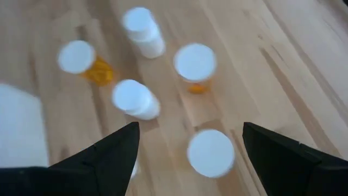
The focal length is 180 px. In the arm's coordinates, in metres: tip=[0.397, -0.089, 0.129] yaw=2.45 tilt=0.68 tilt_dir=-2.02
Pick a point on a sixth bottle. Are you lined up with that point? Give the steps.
Sixth bottle: at (211, 152)
Where the gripper would land if it went straight down: (200, 138)
Error right in the picture ≈ 0.010 m
Error up in the picture ≈ -0.014 m
Picture right, in the arm's axes = (cos(yaw), sin(yaw)) = (cos(2.45), sin(2.45)) = (-0.770, 0.638)
Picture up, in the arm's axes = (-sin(yaw), cos(yaw)) = (-0.638, -0.770)
Move = error right × picture right + error up × picture up = 0.010 × (-0.770, 0.638) + (-0.014) × (-0.638, -0.770) = (0.001, 0.017) m
New position = tip + move = (0.397, -0.089) + (0.001, 0.017) = (0.398, -0.072) m
Distance to move = √(0.001² + 0.017²) = 0.017 m
Lined up (within 0.02 m)? 0.017 < 0.02, so yes
